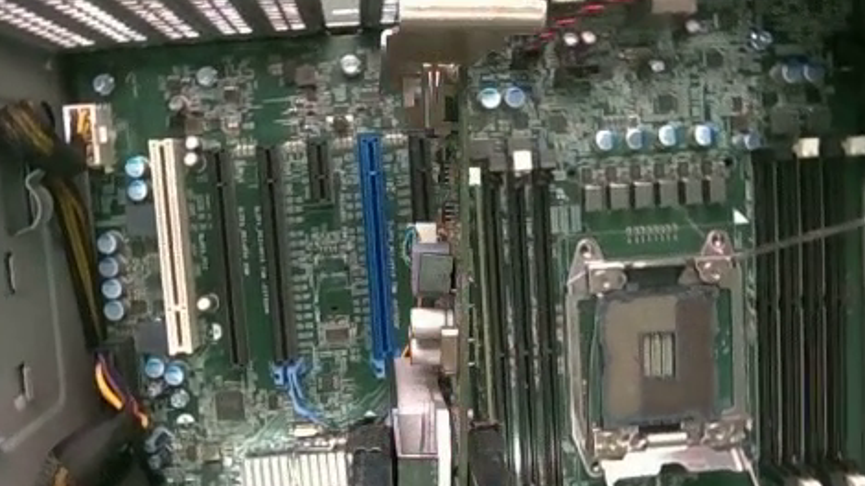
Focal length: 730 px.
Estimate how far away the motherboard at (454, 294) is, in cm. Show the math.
Physical size ≈ 31.2 cm
Edges: (111, 323), (856, 261)
Size in the image = √((856 - 111)² + (323 - 261)²) = 748 px
Depth = focal length × physical size / size in the image = 730 × 31.2 / 748 = 30.4 cm
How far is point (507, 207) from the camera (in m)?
0.295
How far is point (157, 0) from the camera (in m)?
0.219
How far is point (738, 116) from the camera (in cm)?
29.7
